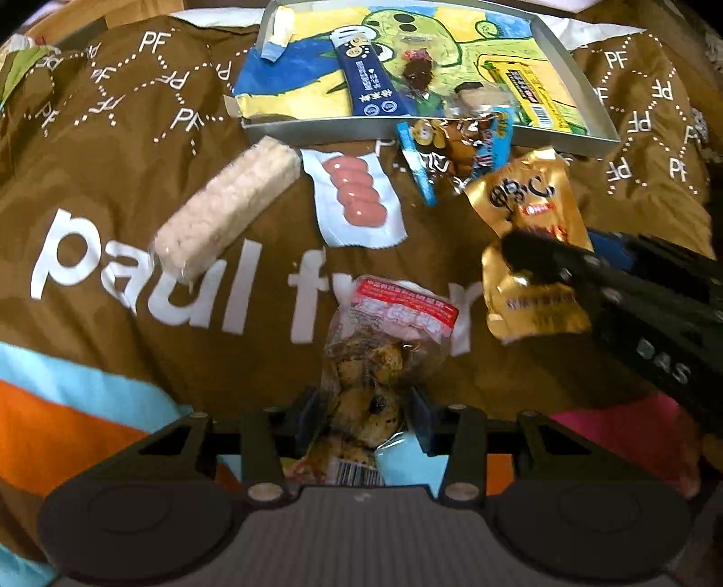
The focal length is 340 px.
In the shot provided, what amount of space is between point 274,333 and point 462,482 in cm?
15.1

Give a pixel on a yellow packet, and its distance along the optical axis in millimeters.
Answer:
[529, 90], 255 millimeters

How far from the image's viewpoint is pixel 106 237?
0.601ft

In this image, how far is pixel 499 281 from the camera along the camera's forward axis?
0.526 ft

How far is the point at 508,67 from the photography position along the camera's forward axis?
0.262 metres

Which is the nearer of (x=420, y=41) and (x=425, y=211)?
(x=425, y=211)

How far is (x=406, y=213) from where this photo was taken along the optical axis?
0.793 feet

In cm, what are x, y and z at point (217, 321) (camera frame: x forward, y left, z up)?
(18.6, 8.7, -0.5)

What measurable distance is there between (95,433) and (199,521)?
0.535 feet

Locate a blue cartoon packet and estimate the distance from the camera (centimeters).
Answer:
(457, 149), 22.6 centimeters

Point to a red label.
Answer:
[405,304]

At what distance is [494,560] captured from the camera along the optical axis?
0.039 meters

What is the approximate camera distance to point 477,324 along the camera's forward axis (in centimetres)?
20.0

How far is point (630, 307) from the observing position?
81 millimetres

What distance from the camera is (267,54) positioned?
0.818 ft

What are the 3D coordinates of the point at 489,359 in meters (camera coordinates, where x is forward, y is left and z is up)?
(0.185, -0.073, -0.027)

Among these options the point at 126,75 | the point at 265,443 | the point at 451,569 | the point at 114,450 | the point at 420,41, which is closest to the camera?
the point at 451,569

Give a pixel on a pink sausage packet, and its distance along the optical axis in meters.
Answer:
[357,199], 0.216 meters

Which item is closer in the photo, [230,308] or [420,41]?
[230,308]

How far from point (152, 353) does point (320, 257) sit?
0.409ft

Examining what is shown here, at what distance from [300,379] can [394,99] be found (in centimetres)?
23.2

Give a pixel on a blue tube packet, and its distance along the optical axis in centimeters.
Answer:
(368, 77), 24.8 centimeters

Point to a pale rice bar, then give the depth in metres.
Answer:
(226, 208), 0.195 metres
